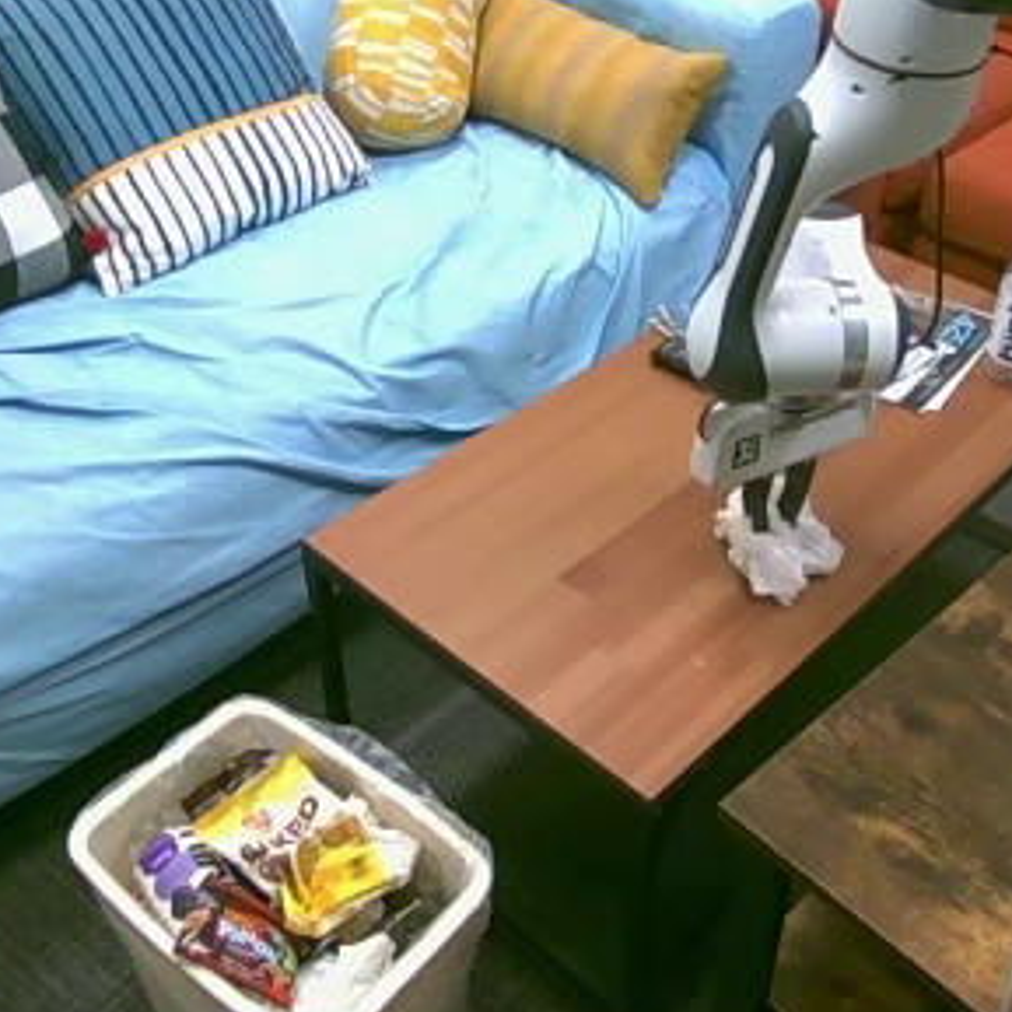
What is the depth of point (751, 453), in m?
1.253
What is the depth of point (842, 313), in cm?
110.0
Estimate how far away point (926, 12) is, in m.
0.926
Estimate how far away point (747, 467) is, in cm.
125.9
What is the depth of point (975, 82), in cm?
96.9
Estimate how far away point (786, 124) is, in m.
1.015
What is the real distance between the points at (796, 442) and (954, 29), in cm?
46.1
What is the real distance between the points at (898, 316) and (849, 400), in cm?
20.5
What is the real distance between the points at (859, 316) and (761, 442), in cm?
19.6
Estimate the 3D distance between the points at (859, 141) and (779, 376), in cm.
19.8
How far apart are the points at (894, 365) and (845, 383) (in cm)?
4.3
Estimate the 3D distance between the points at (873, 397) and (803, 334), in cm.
25.1
